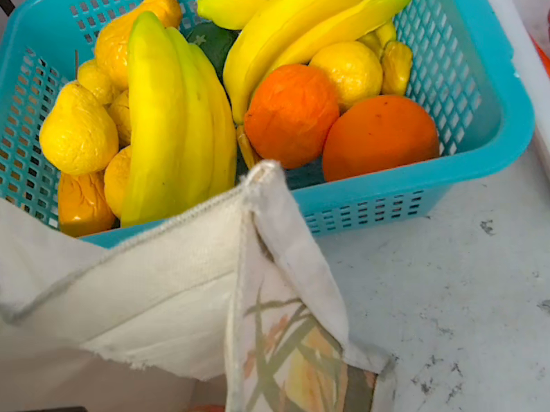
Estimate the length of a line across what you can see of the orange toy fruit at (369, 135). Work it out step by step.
Actual span ≈ 6.6 cm
Edge pixels: (325, 145), (433, 121)
Span in the image = sqrt((433 - 325)^2 + (145 - 121)^2) = 111 px
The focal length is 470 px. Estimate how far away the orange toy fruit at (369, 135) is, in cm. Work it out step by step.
Depth = focal length * actual span / span in the image = 470 * 6.6 / 111 = 27.9 cm
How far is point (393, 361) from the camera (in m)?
0.290
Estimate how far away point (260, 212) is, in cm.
10.9
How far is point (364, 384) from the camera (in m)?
0.288
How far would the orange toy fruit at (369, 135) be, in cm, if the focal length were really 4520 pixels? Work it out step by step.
Depth = focal length * actual span / span in the image = 4520 * 6.6 / 111 = 268.8 cm
